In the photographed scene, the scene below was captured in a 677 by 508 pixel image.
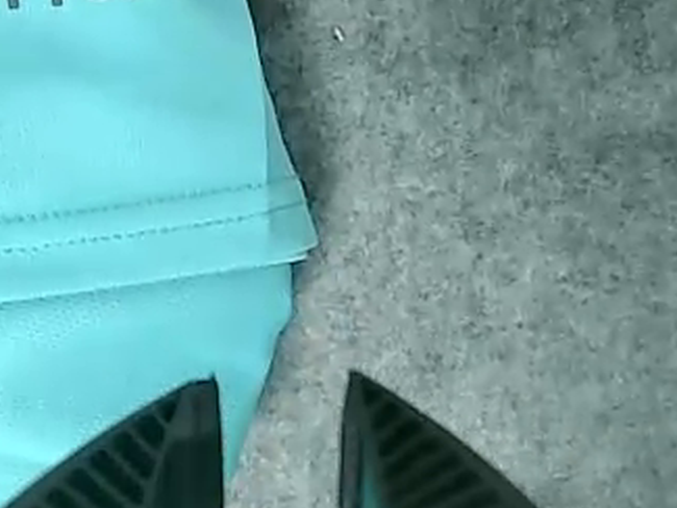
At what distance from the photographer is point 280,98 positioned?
0.24m

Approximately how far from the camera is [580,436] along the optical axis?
0.25 m

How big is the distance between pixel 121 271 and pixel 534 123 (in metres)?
0.11

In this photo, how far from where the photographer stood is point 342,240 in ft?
0.81

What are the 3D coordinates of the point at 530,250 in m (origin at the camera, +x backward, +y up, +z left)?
(-0.247, 0.001, -0.049)

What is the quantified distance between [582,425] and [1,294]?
0.15m

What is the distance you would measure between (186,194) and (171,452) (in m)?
0.09

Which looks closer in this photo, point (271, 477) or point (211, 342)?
point (211, 342)

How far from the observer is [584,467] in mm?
255

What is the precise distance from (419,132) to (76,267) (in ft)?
0.32

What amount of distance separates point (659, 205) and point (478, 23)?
65 mm

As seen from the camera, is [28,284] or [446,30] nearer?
[28,284]

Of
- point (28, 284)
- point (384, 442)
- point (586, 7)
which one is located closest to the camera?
point (384, 442)

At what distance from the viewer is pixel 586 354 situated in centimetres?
25.1

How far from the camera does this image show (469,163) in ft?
0.80

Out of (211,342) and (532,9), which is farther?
(532,9)

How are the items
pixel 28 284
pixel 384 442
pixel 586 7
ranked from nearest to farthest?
1. pixel 384 442
2. pixel 28 284
3. pixel 586 7

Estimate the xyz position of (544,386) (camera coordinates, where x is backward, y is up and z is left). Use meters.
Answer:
(-0.252, -0.035, -0.054)

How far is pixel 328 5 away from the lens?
0.785 ft

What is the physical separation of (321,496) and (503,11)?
0.444 ft

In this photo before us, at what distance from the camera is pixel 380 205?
24.6 centimetres

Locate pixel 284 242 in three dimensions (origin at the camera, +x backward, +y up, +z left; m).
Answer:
(-0.211, 0.003, 0.012)

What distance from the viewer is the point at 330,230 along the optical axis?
24.7cm
